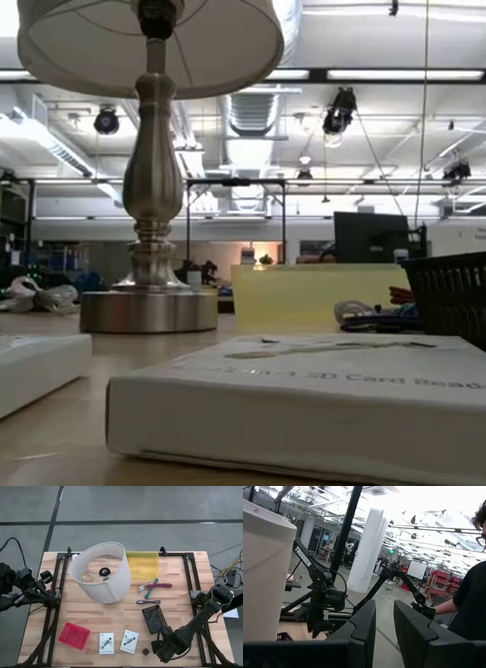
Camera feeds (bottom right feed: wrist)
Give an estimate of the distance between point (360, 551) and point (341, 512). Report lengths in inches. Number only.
63.9

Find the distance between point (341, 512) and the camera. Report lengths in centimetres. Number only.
454.4

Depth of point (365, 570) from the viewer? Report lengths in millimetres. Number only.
3631

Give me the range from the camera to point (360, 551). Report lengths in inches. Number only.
142.2

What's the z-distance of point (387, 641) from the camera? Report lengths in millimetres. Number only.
2525

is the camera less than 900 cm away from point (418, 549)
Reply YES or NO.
YES.

